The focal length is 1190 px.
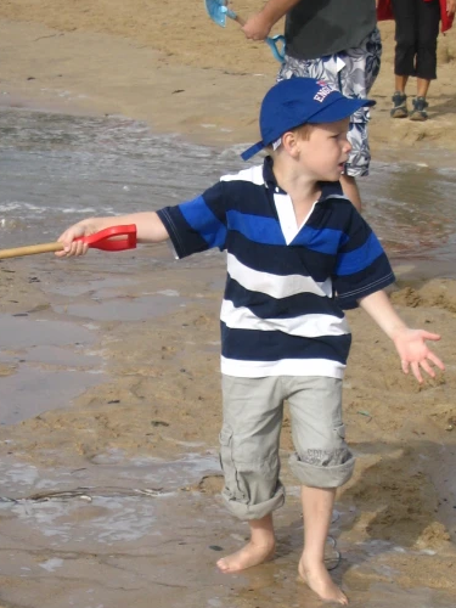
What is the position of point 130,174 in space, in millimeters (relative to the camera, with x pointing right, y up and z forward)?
(-627, 834, 7679)

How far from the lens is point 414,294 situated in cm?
547

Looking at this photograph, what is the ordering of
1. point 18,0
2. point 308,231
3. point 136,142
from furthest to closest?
point 18,0
point 136,142
point 308,231

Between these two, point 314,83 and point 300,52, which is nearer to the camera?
point 314,83

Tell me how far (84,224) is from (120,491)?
95 cm

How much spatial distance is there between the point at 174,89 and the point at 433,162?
2.92 m

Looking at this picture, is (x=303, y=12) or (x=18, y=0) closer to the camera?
(x=303, y=12)

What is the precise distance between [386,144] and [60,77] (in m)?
3.74

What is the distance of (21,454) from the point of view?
378cm

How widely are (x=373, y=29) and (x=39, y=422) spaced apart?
7.97 feet

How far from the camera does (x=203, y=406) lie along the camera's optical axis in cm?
418

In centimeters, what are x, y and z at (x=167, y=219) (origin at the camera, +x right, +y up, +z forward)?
(-15, 21, 302)

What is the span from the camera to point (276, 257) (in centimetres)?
296

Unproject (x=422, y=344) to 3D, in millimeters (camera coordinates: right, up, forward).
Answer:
(471, -99, 2876)

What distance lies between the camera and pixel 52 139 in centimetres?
866

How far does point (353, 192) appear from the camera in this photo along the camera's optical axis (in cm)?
529

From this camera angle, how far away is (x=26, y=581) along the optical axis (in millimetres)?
3076

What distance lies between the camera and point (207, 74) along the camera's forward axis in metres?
10.6

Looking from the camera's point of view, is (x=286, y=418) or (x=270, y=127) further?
(x=286, y=418)

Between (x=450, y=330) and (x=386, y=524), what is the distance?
1660mm

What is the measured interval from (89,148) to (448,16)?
2742 millimetres

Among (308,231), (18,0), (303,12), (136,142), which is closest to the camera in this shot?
(308,231)

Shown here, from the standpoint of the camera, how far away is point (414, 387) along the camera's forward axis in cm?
443
